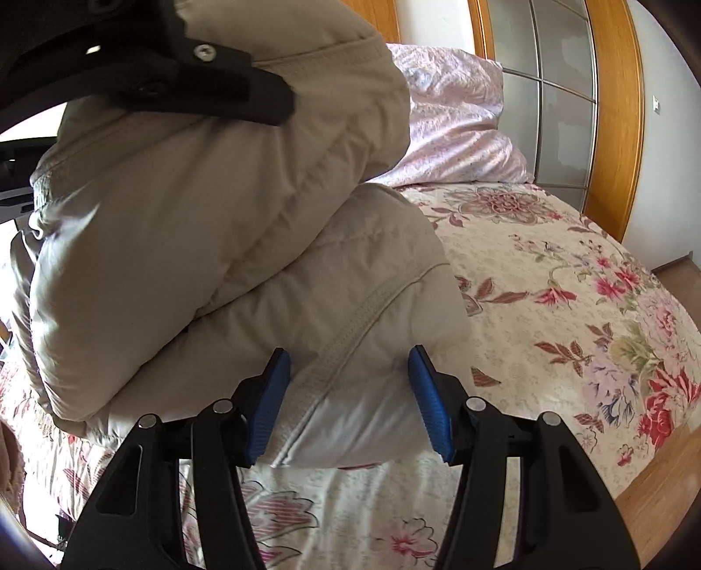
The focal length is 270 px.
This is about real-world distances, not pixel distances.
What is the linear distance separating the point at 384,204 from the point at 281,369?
0.288 ft

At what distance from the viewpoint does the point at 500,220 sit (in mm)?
321

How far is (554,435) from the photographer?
0.051m

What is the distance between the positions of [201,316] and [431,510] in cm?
14.5

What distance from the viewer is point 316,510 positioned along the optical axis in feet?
0.330

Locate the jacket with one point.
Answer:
(210, 245)

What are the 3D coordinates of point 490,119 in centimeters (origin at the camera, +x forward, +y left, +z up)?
(41.7, -28.4, 33.6)

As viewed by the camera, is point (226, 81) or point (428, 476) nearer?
point (226, 81)

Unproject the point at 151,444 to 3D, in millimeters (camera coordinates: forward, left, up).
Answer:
(48, 54, -43)

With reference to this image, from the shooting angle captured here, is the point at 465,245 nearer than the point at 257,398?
No

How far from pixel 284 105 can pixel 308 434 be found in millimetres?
123

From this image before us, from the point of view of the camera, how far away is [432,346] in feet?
0.373

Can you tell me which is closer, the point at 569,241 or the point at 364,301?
the point at 364,301

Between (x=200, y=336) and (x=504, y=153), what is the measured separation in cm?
54.9

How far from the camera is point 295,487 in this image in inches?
4.39

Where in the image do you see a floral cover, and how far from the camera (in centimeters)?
(548,308), 18.8 centimeters

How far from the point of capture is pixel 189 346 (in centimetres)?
10.3

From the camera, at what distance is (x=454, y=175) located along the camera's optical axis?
1.394 feet

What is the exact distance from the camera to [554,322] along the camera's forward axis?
17.5 centimetres
